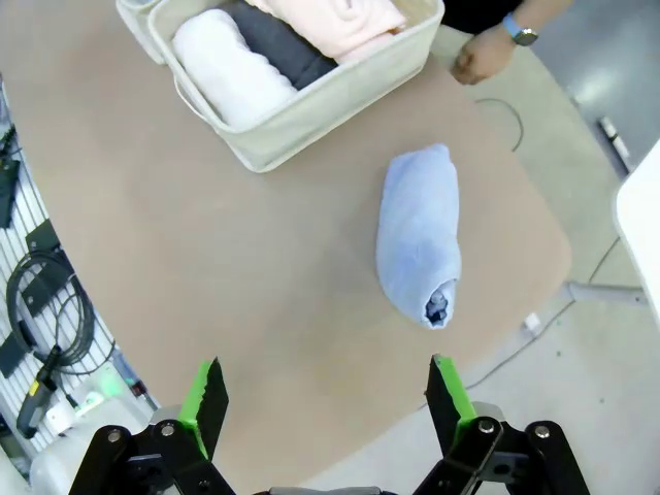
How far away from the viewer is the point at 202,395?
114 mm

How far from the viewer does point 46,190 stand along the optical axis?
0.450 m

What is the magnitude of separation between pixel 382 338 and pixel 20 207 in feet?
2.497

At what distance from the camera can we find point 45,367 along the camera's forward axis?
548mm

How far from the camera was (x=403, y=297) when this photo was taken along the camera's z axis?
0.326 meters

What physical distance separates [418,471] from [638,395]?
1.300 m

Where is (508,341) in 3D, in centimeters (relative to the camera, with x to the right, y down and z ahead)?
(73.0, 35.3, 138.6)

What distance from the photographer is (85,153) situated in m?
0.454

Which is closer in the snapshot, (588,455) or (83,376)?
(83,376)

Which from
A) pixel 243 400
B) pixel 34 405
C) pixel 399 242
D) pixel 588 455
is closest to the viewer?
pixel 399 242

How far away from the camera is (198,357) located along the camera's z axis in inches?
17.69

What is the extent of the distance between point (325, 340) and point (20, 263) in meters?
0.633

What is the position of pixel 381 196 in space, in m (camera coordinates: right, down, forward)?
(0.063, -0.074, 0.460)

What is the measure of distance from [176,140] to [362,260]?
292 mm

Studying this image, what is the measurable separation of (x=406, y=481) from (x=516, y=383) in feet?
2.029

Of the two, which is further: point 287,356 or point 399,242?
point 287,356

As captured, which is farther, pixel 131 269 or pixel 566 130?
pixel 566 130

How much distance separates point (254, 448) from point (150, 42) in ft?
1.946

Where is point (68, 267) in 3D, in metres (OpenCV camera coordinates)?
(-0.485, 0.022, 0.576)

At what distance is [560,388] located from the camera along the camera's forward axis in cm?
139.2

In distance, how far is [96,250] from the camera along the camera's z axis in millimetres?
450

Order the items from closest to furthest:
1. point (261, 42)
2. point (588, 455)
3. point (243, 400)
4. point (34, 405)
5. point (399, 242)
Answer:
point (399, 242)
point (261, 42)
point (243, 400)
point (34, 405)
point (588, 455)

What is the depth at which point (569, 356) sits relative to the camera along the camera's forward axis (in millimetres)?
1396
